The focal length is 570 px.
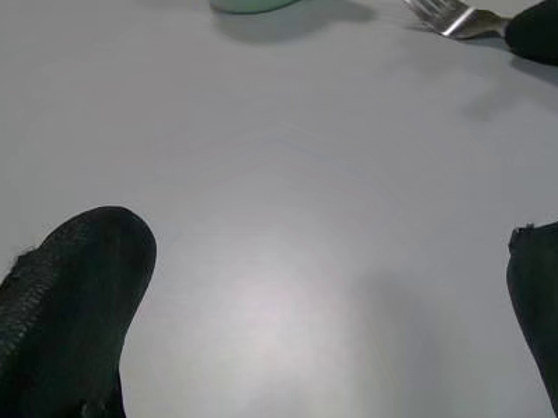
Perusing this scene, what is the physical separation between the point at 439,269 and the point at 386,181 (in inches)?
1.93

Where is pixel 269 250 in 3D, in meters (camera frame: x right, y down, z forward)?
(-0.004, 0.016, 0.222)

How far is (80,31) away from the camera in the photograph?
0.38m

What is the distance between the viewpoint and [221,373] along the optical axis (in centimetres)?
18.9

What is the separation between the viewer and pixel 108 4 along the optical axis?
403 mm

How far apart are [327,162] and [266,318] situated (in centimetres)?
8.0

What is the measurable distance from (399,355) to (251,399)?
0.160 ft

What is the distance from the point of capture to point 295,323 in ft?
0.65

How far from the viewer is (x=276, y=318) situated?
20.1 centimetres

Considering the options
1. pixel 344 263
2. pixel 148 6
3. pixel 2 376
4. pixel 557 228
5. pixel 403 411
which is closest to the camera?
pixel 2 376

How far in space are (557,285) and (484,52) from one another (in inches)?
9.12

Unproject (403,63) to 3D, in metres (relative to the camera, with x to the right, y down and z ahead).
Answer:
(0.065, -0.075, 0.294)

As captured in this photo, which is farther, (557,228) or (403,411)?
(403,411)

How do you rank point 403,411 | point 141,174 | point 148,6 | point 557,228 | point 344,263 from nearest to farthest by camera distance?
1. point 557,228
2. point 403,411
3. point 344,263
4. point 141,174
5. point 148,6

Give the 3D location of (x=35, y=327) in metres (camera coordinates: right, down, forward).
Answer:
(-0.027, 0.013, 0.065)

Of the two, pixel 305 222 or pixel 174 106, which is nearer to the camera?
pixel 305 222

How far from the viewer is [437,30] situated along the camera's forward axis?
308 mm

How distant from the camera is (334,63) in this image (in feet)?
1.00

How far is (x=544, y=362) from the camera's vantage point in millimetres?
90

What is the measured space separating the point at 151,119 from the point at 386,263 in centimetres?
15.2

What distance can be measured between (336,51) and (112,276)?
25.4 centimetres

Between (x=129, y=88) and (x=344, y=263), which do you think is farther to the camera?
(x=129, y=88)

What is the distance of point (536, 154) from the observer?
230mm
